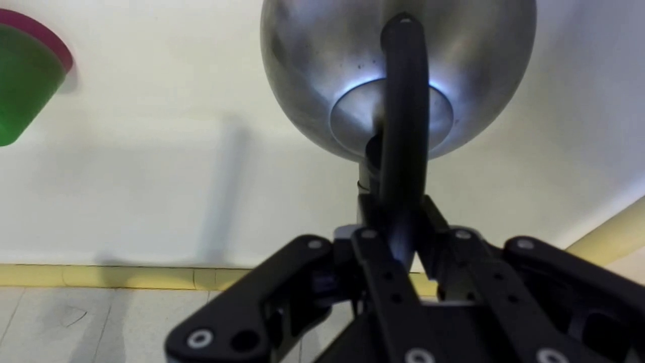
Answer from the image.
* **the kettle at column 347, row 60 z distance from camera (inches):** 7
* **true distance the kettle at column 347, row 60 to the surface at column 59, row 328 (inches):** 17
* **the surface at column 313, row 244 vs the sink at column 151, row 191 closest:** surface at column 313, row 244
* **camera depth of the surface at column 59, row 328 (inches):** 16
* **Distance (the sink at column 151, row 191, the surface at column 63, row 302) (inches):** 7
